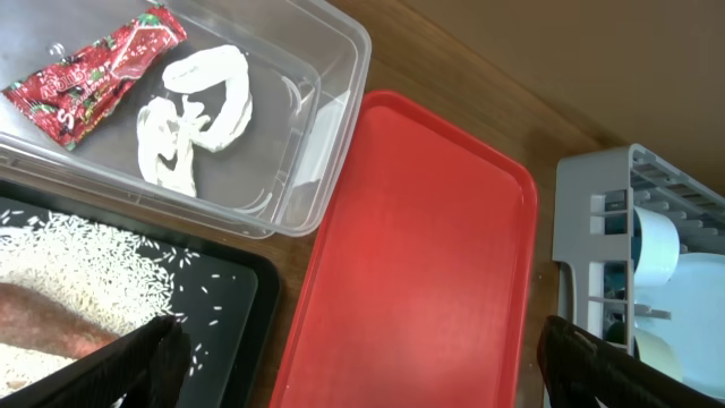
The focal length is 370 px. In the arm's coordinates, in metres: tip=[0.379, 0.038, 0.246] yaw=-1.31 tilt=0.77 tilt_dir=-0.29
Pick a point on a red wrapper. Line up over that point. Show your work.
Red wrapper: at (66, 96)
Spot straight below the gripper: (227, 289)
Offset right in the image ≈ -0.128 m
Offset up in the image ≈ 0.144 m
Image right, in the arm's axes = (cos(yaw), sin(yaw)) = (cos(-1.31), sin(-1.31)) = (0.258, -0.966)
Image up, in the arm's axes = (-sin(yaw), cos(yaw)) = (0.966, 0.258)
Move = offset right × image right + offset up × image up = -0.128 × (0.258, -0.966) + 0.144 × (0.966, 0.258) = (0.106, 0.161) m
Goal = tip + move = (0.379, 0.038) + (0.106, 0.161) = (0.485, 0.199) m
Length of the move = √(0.106² + 0.161²) = 0.193 m
Lined up already (within 0.02 m)? 0.193 ≥ 0.02, so no
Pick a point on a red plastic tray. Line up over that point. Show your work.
Red plastic tray: at (406, 333)
Spot straight below the gripper: (227, 289)
Offset right in the image ≈ 0.187 m
Offset up in the image ≈ -0.050 m
Image right, in the arm's axes = (cos(yaw), sin(yaw)) = (cos(-1.31), sin(-1.31)) = (0.258, -0.966)
Image up, in the arm's axes = (-sin(yaw), cos(yaw)) = (0.966, 0.258)
Move = offset right × image right + offset up × image up = 0.187 × (0.258, -0.966) + (-0.050) × (0.966, 0.258) = (0.000, -0.194) m
Goal = tip + move = (0.379, 0.038) + (0.000, -0.194) = (0.379, -0.156) m
Length of the move = √(0.000² + (-0.194)²) = 0.194 m
Lined up already (within 0.02 m)? 0.194 ≥ 0.02, so no
